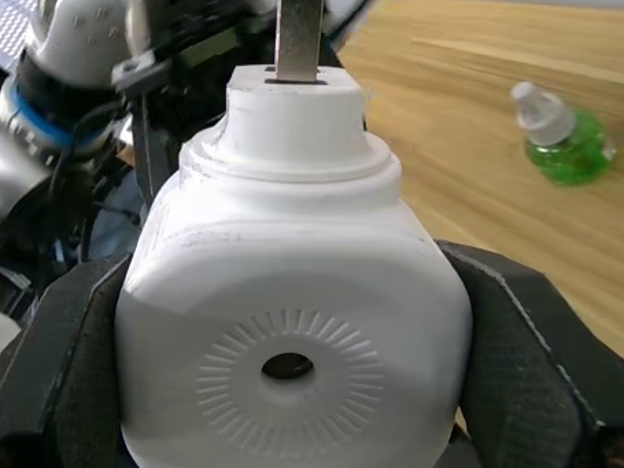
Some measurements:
Operator: Which image half, left or right, should the arm drop a lid in so it is on the other side from the small white cap at (545, 118)?
Robot: Left
Operator: Tapping the green bottle at (569, 146) on its left edge sends it which way, toward the centre or away from the centre of the image?
Robot: Away from the centre
